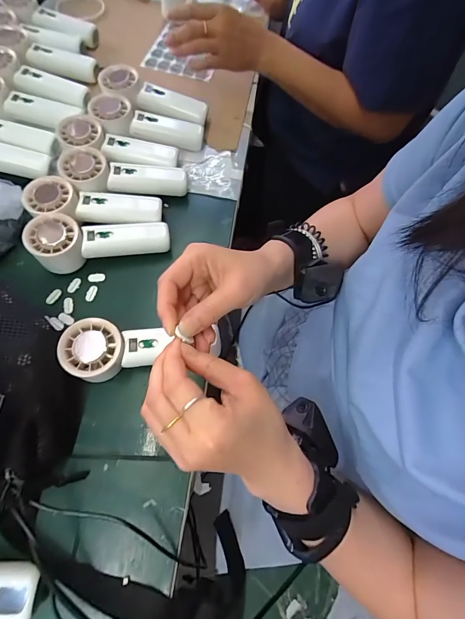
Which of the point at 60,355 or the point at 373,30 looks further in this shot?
the point at 373,30

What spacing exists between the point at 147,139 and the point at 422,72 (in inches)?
16.19

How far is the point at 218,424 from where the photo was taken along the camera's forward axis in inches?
7.67

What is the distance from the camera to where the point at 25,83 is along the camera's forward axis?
0.451 m

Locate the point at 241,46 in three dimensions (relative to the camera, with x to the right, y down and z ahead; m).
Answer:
(0.013, -0.398, 0.457)

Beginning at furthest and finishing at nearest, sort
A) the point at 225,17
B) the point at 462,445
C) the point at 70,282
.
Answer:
1. the point at 225,17
2. the point at 70,282
3. the point at 462,445

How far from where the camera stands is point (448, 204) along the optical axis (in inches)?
7.92

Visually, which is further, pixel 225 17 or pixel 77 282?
pixel 225 17

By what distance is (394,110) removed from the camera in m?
0.486

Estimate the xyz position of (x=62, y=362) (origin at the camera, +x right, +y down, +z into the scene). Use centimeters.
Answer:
(-16.1, 5.0, 30.6)

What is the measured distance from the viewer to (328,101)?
49.3 cm

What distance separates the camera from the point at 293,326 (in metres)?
0.458

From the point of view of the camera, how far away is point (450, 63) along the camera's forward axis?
446mm

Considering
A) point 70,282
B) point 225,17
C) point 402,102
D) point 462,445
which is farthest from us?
point 402,102

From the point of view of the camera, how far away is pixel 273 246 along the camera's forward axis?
0.309 metres

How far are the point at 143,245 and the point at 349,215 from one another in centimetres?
25.3

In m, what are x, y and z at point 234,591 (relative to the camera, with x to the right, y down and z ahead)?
(0.002, 0.282, 0.341)

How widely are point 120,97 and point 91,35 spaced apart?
198 mm

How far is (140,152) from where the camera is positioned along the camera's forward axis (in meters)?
0.425

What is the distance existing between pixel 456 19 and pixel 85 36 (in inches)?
22.00

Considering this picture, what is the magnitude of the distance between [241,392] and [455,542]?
0.161 m

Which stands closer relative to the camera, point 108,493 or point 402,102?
point 108,493

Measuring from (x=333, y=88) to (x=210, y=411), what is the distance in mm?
531
